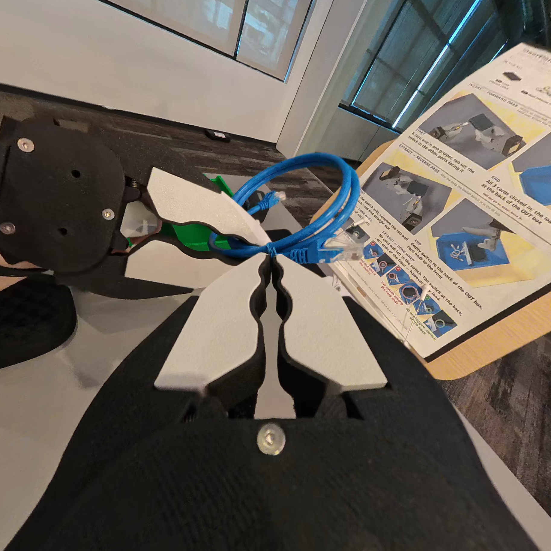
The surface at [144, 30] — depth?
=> 1.94 metres.
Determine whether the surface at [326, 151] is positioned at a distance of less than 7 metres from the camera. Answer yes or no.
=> Yes.
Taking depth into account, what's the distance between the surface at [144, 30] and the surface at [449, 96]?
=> 2.71 metres.
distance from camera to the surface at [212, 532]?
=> 0.04 metres.
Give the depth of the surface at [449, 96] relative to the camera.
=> 0.37 metres.
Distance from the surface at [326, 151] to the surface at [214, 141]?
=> 2.12 metres.
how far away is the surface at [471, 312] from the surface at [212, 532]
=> 0.40 metres.
